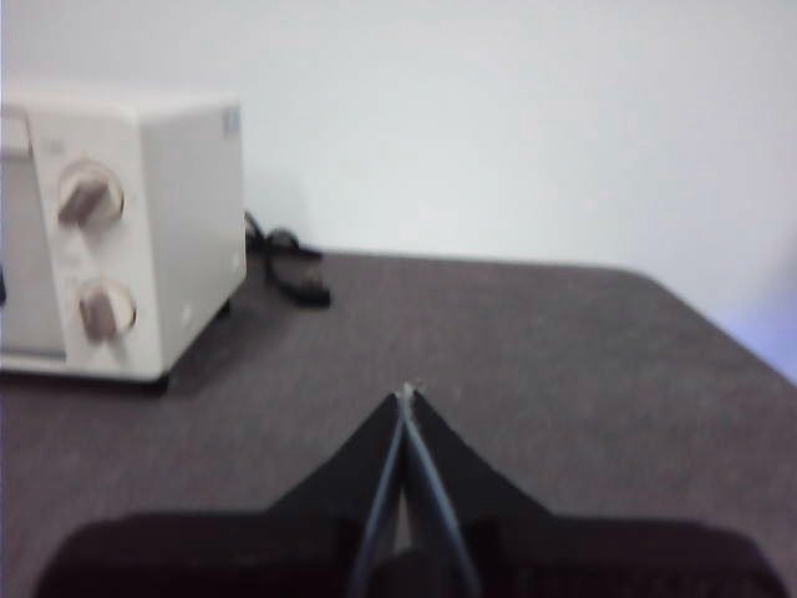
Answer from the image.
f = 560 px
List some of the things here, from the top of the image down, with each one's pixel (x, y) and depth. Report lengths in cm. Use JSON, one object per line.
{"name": "white toaster oven", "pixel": [122, 214], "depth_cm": 33.7}
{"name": "black power cord", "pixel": [310, 290], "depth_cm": 59.9}

